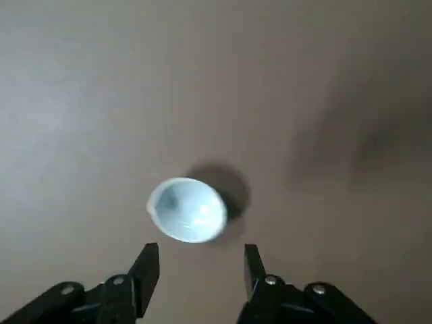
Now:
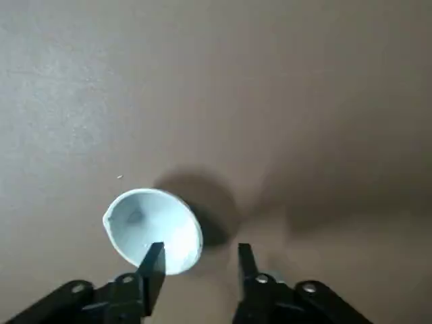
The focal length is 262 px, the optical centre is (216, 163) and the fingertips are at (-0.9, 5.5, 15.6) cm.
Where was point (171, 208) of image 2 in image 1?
[201, 192]
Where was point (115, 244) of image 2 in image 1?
[159, 224]
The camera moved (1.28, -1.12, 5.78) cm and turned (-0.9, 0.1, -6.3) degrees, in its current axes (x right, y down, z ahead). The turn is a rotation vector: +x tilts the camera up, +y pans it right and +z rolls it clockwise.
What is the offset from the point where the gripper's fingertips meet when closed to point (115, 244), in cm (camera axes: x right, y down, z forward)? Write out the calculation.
Same point in image 1: (159, 224)
Lens distortion: small
Without the rotation = (159, 224) rotated by (0.9, -0.1, 6.3) degrees = (153, 213)
Parallax in x = 153 - 115 = 38 px
Pixels from centre = 153 - 216 = -63 px
Depth = (focal length * move right - pixels from centre * move ahead) / parallax = (262 * 1.28 - (-63) * 5.78) / 38 = (335.36 - (-364.14)) / 38 = 699.5 / 38 = 18.4 cm
Right of the camera: about -7.2 cm
Down from the camera: about 5.8 cm
From the fingertips = (right, down, depth) - fingertips = (-7.2, 5.8, 18.4) - (-0.9, 5.5, 15.6) = (-6.3, 0.3, 2.8) cm
Is that point where the fingertips would close? no
